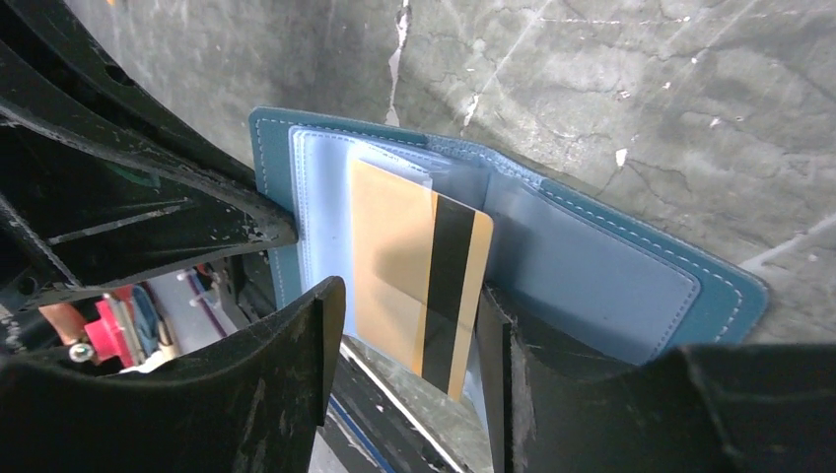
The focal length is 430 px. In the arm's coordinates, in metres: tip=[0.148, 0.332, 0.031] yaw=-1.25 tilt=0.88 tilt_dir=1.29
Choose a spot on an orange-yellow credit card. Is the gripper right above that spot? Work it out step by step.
Orange-yellow credit card: at (419, 234)
Going straight down, the gripper lands at: (409, 288)
Offset right in the image ≈ 0.009 m
Offset up in the image ≈ 0.024 m
Image right, in the arm's axes = (cos(yaw), sin(yaw)) = (cos(-1.25), sin(-1.25)) = (0.315, -0.949)
Image up, in the arm's axes = (-sin(yaw), cos(yaw)) = (0.949, 0.315)
Move = offset right · image right + offset up · image up = 0.009 · (0.315, -0.949) + 0.024 · (0.949, 0.315) = (0.026, -0.001) m
Goal = tip + move = (0.148, 0.332) + (0.026, -0.001) = (0.174, 0.331) m
Length of the move = √(0.026² + (-0.001)²) = 0.026 m
Lined up (within 0.02 m)? 0.026 ≥ 0.02, so no
